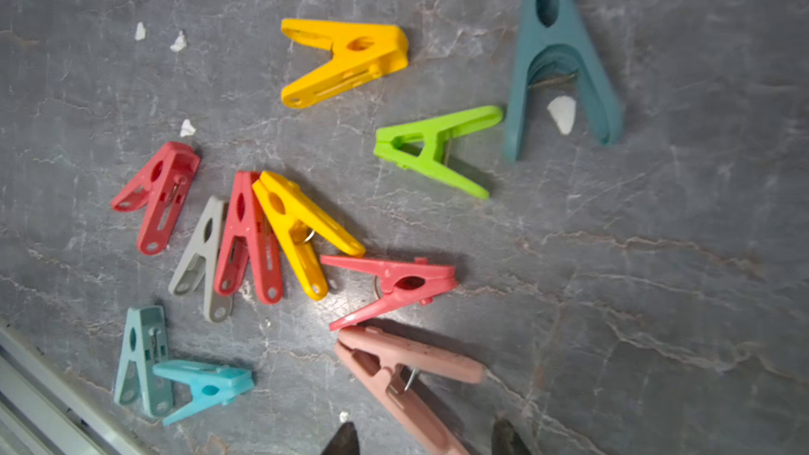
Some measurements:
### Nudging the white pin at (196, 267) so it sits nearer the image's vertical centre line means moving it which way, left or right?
right

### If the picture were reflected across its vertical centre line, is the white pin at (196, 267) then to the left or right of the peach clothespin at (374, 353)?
right

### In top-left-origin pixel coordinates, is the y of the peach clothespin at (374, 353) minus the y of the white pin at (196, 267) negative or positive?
positive

